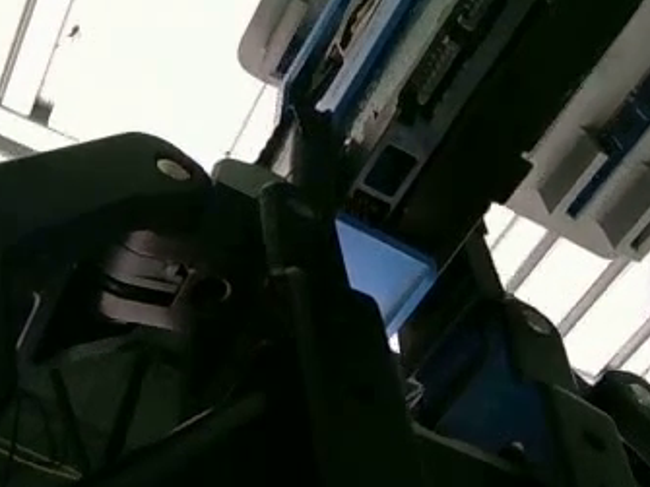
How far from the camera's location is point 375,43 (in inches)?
5.29

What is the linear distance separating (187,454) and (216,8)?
0.28 meters

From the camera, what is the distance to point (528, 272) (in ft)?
1.27

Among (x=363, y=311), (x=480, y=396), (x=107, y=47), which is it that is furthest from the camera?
(x=107, y=47)

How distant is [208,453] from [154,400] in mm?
1398

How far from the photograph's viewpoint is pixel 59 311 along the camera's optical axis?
0.10 m

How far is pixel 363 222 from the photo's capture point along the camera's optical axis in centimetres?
12.1

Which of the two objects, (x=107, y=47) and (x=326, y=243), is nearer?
(x=326, y=243)

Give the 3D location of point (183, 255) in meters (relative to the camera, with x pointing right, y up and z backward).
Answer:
(-0.020, -0.002, -0.107)

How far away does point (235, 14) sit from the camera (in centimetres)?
32.2

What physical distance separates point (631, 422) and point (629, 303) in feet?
1.00

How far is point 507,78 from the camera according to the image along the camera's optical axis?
0.360 feet

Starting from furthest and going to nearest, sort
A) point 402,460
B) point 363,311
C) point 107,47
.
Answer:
point 107,47 → point 363,311 → point 402,460

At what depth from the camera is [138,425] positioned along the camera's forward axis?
143.1cm

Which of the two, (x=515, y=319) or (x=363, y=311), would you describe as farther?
(x=515, y=319)

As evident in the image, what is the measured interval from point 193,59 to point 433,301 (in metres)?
0.23

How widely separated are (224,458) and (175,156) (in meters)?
0.05

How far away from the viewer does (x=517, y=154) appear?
0.380 ft

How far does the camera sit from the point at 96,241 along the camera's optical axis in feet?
0.30

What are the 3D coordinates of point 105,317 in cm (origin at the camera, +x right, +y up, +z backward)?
(-2.9, -1.0, -10.4)

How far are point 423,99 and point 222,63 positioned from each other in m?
0.23

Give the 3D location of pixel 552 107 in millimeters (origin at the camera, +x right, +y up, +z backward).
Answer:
(33, 20, -112)

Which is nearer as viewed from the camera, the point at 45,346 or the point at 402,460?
the point at 402,460
